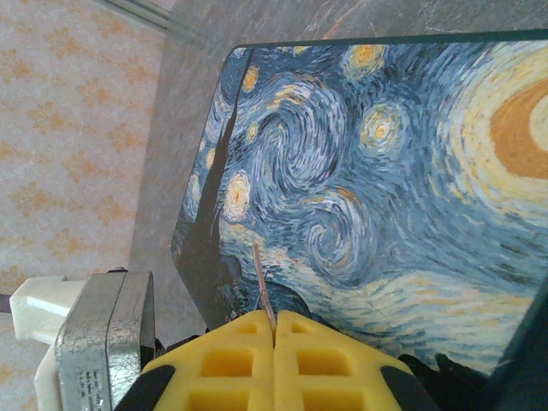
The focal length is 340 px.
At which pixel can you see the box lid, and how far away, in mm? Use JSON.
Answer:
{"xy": [385, 171], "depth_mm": 86}

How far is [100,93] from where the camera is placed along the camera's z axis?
63.2cm

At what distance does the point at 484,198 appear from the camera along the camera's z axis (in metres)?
0.067

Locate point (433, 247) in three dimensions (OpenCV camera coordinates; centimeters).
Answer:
(3.5, 1.0, 7.4)

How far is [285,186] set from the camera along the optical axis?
0.118 metres

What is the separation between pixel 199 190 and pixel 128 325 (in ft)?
0.278

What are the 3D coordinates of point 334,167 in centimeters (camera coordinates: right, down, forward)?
(1.7, -1.1, 10.1)

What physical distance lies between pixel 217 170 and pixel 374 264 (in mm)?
100

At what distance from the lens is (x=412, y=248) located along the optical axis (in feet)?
0.256

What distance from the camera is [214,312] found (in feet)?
0.485

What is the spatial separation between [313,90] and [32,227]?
0.629 m

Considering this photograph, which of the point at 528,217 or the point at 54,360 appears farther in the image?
the point at 54,360

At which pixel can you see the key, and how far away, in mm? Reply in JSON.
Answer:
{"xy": [264, 293], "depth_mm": 115}

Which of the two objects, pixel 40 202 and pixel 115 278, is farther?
pixel 40 202

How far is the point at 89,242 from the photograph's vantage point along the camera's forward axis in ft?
2.016

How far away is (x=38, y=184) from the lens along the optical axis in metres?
0.572

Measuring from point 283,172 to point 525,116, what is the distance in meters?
0.073

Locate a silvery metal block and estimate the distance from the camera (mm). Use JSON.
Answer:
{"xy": [104, 343], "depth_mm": 104}

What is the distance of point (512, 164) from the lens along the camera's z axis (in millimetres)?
64
